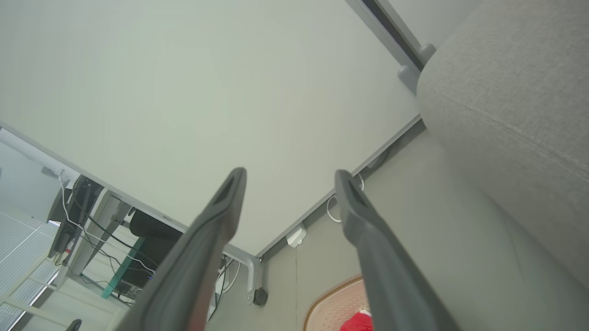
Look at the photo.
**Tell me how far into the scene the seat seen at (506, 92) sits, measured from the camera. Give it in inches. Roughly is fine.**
In this image, the depth of the seat seen at (506, 92) is roughly 9in.

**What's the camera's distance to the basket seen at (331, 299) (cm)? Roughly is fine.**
The distance between the lens and the basket seen at (331, 299) is 51cm.

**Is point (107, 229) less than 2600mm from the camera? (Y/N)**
Y

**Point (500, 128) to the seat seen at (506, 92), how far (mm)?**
Point (500, 128) and the seat seen at (506, 92) are 39mm apart.

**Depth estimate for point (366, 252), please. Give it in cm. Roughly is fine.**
Point (366, 252) sits 7cm from the camera.

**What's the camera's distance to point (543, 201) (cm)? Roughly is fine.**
Point (543, 201) appears at a camera distance of 19cm.

